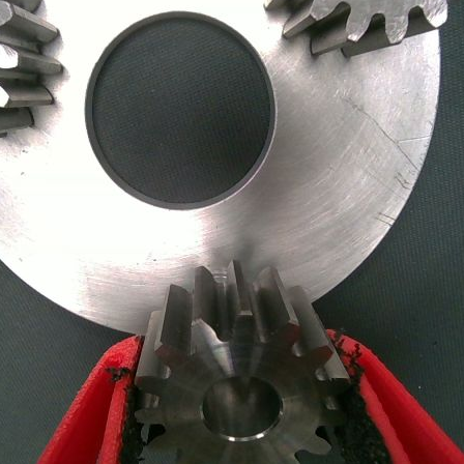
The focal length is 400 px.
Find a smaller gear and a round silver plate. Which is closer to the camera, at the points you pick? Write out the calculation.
Smaller gear: at (241, 374), depth ≈ 7.5 cm
Round silver plate: at (104, 251), depth ≈ 11.9 cm
Depths: 7.5 < 11.9
Closer to the camera: smaller gear
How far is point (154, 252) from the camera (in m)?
0.119
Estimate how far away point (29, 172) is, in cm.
11.0
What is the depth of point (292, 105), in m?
0.105
